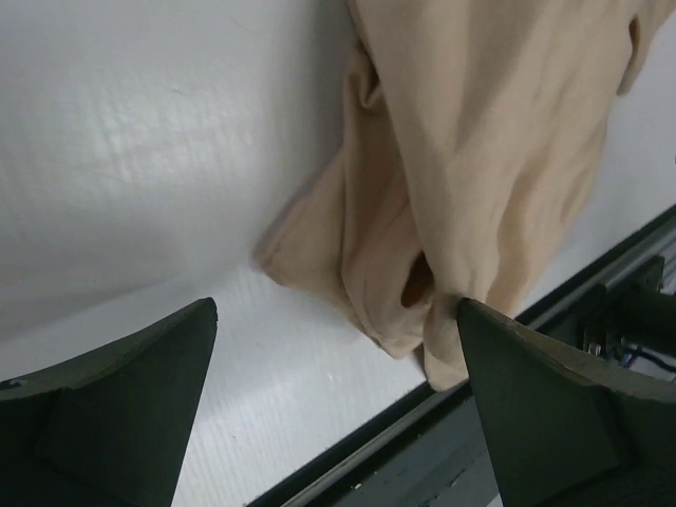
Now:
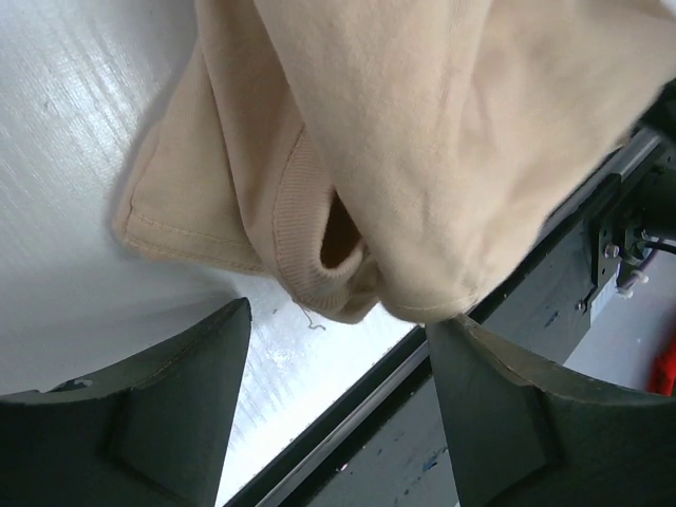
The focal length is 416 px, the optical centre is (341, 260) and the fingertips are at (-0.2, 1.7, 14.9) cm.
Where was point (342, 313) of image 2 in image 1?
[395, 345]
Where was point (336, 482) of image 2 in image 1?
[349, 498]
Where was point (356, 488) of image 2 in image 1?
out of view
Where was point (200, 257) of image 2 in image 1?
[311, 290]
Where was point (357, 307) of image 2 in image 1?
[405, 344]
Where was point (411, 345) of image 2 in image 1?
[418, 399]
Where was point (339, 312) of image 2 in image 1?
[393, 343]
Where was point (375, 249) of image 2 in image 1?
[440, 294]
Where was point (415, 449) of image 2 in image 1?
[413, 488]
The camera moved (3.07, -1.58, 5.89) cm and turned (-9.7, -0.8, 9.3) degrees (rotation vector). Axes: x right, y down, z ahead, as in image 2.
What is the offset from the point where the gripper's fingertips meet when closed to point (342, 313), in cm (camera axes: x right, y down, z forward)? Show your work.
Same point in image 1: (395, 345)
Lens distortion: small
With the camera's turn undone = (395, 345) rotated by (9.7, 0.8, -9.3) degrees = (407, 264)
Shift in x = 407 - 342 = 65 px
Pixels from centre = 407 - 341 = 66 px
Depth = (focal length × move right - pixels from centre × move ahead) / shift = (416 × 3.07 - 66 × 5.89) / 65 = (1277.12 - 388.74) / 65 = 888.38 / 65 = 13.7 cm
Right of the camera = (x - centre x) × depth / focal length = (342 - 341) × 13.7 / 416 = 0.0 cm
Down from the camera = (y - centre y) × depth / focal length = (313 - 260) × 13.7 / 416 = 1.7 cm
Offset = (right, down, depth) - fingertips = (0.0, 1.7, 13.7) - (-0.2, 1.7, 14.9) = (0.2, 0.0, -1.2) cm
Between the fingers? yes
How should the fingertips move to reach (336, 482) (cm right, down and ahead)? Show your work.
Same point in image 1: (349, 498)
Lens distortion: small
With the camera's turn undone = (349, 498) rotated by (9.7, 0.8, -9.3) degrees = (384, 408)
Shift in y = 408 - 482 = -74 px
Pixels from centre = 408 - 260 = 148 px
Depth = (focal length × move down - pixels from centre × move ahead) / shift = (416 × (-1.58) - 148 × 5.89) / (-74) = (-657.28 - 871.72) / (-74) = -1529 / (-74) = 20.7 cm
Right of the camera ≈ -0.2 cm
Down from the camera ≈ 11.2 cm
Offset = (right, down, depth) - fingertips = (-0.2, 11.2, 20.7) - (-0.2, 1.7, 14.9) = (0.0, 9.5, 5.8) cm
Between the fingers? no
